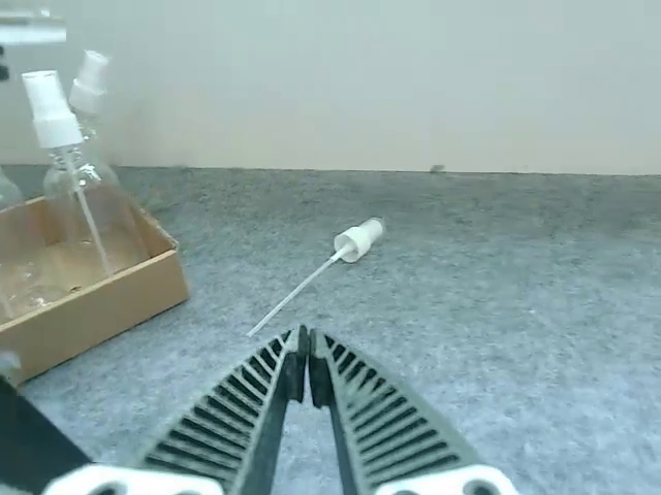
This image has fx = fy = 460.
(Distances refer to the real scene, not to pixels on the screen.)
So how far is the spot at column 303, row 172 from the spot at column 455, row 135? 15.2 centimeters
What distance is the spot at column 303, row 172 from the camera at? 46.9 centimeters
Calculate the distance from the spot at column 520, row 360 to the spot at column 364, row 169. 26.0 centimeters
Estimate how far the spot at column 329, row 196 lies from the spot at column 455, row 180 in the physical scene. 11.8 centimeters
